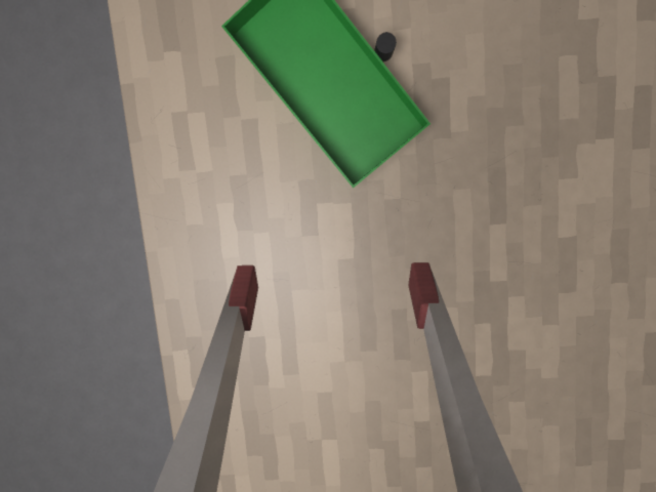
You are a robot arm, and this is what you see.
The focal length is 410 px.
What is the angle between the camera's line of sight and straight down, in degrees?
9 degrees
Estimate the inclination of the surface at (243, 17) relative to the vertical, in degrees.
1 degree
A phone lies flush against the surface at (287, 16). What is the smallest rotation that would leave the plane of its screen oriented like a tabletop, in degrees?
0 degrees
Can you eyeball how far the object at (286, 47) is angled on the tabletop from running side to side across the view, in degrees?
50 degrees
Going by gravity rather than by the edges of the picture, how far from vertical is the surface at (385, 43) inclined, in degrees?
90 degrees
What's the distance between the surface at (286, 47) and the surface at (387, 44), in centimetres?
10 cm
